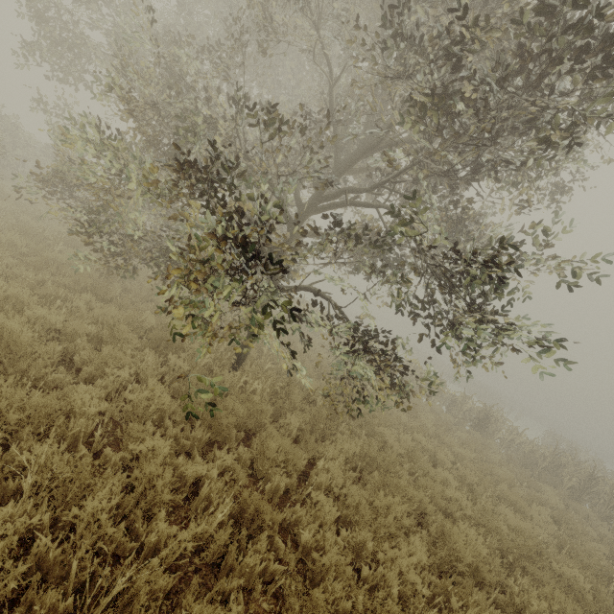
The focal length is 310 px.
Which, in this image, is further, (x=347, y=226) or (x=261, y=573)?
(x=347, y=226)

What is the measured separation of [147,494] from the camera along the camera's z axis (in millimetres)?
3281

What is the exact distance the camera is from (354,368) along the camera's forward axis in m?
5.68

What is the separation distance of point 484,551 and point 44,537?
5.87 meters

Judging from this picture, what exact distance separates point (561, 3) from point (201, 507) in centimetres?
624

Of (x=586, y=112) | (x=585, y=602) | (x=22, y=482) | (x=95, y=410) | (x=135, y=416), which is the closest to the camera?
(x=22, y=482)

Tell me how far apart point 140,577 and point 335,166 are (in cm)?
763

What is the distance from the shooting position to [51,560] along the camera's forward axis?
2465 millimetres

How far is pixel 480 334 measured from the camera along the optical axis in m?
3.66

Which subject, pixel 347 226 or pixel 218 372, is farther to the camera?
pixel 218 372

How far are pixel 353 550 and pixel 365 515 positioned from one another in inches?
18.4

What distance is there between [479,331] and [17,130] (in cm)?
2294

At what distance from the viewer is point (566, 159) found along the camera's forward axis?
16.1 ft

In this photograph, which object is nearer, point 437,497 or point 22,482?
point 22,482

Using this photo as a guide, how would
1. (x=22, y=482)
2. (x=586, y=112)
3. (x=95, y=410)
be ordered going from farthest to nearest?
(x=95, y=410) → (x=586, y=112) → (x=22, y=482)

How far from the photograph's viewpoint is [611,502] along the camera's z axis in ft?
38.8

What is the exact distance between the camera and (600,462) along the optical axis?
2119 centimetres

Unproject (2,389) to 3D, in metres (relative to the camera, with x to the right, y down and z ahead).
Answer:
(-3.12, 0.85, 3.15)

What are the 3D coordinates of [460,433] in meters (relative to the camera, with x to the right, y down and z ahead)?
(6.81, 5.58, 13.59)

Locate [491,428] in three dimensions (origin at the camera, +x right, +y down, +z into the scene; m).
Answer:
(9.05, 5.95, 15.04)

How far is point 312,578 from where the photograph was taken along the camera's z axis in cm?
355

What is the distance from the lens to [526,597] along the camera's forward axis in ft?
14.3

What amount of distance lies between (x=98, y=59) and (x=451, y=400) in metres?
21.3
